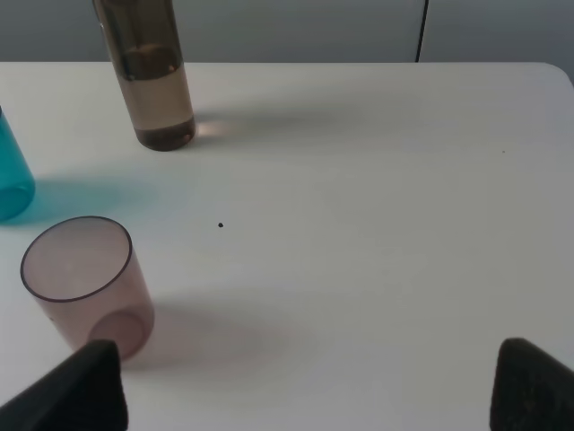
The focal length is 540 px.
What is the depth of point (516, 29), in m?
0.728
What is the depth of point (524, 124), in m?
0.561
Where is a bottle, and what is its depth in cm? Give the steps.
Location: (154, 81)
Endpoints: (118, 78), (183, 65)
Span in pixels = √((183 − 118)² + (78 − 65)²) = 66 px
Physical span ≈ 6.1 cm
Distance = focal length × physical span / span in pixels = 540 × 6.1 / 66 = 49.9 cm
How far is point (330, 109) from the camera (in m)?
0.598
